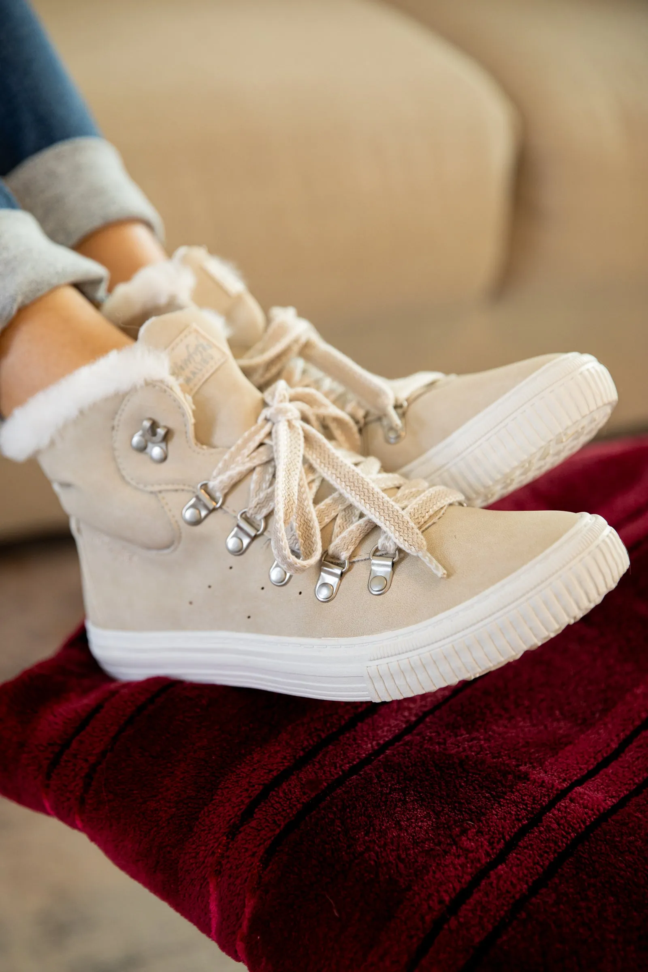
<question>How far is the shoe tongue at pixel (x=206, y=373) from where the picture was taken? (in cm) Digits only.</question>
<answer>56.6</answer>
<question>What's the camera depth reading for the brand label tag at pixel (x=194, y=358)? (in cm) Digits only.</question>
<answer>56.5</answer>
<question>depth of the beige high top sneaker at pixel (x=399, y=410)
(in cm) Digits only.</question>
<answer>61.8</answer>
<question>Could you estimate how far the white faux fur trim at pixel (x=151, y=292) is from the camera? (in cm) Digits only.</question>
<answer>59.6</answer>
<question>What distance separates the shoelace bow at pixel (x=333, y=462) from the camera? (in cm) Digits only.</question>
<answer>55.5</answer>
